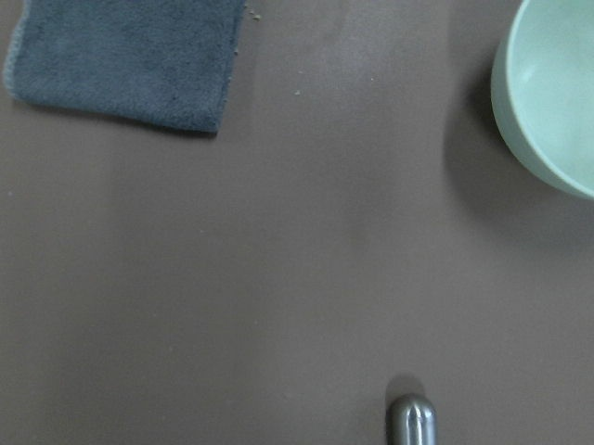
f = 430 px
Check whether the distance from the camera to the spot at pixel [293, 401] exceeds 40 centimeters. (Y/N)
N.
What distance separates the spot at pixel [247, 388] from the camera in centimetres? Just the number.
25.6
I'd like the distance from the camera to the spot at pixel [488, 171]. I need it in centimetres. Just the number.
26.5
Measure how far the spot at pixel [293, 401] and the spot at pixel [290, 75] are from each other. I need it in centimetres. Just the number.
19.7
